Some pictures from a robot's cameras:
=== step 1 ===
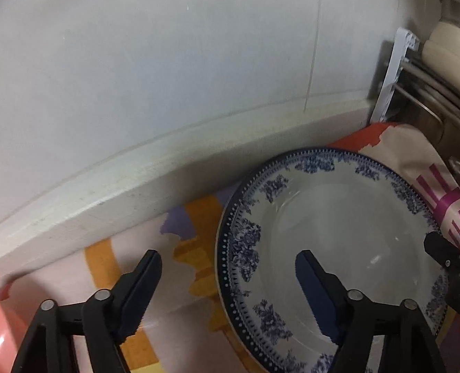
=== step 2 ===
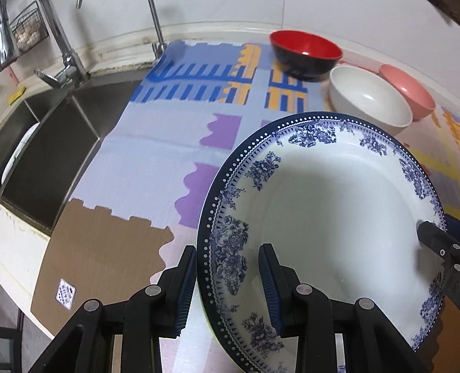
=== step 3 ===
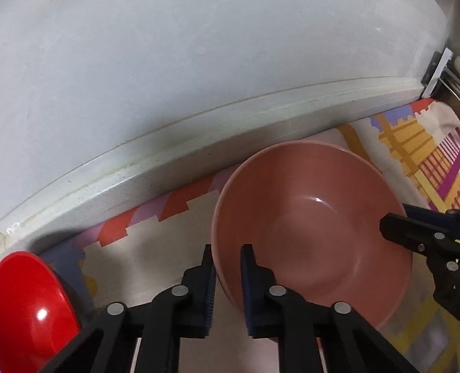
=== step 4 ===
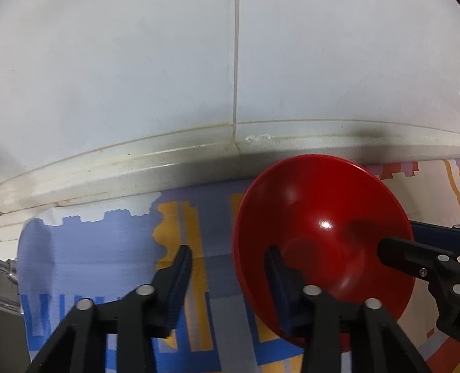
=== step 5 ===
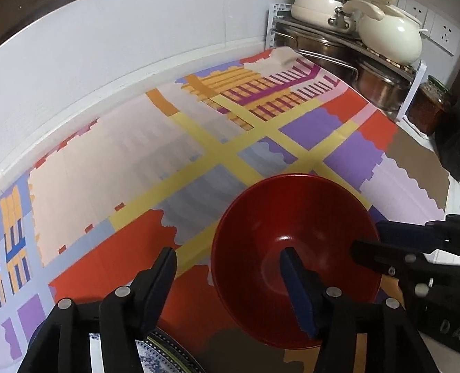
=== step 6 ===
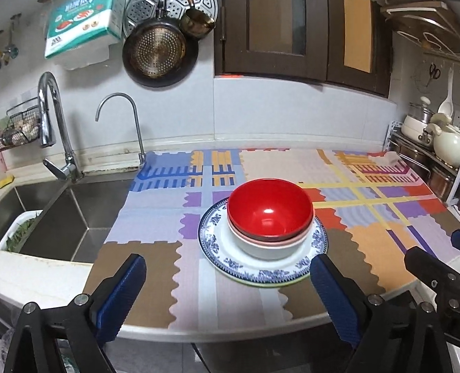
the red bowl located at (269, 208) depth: 12.9 inches
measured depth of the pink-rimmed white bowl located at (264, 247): 9.9 inches
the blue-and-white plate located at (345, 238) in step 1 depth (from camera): 5.5 inches
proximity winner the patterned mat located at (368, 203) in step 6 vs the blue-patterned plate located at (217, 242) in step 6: The blue-patterned plate
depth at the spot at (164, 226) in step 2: 7.2 inches
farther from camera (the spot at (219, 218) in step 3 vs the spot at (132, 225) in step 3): The spot at (132, 225) in step 3
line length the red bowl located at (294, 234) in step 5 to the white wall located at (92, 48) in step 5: 15.5 inches
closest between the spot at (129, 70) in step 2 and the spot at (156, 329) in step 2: The spot at (156, 329) in step 2
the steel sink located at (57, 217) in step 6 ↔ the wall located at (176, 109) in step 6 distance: 19.6 inches
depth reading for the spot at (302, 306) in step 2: 2.6 inches
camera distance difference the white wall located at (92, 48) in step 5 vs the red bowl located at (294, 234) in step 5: 2.5 inches
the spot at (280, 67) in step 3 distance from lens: 5.4 inches
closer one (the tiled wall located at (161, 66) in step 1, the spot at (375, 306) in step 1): The spot at (375, 306) in step 1
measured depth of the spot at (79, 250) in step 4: 5.6 inches
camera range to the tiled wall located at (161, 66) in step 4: 4.1 inches
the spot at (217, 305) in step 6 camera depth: 9.7 inches
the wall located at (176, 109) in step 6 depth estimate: 23.7 inches
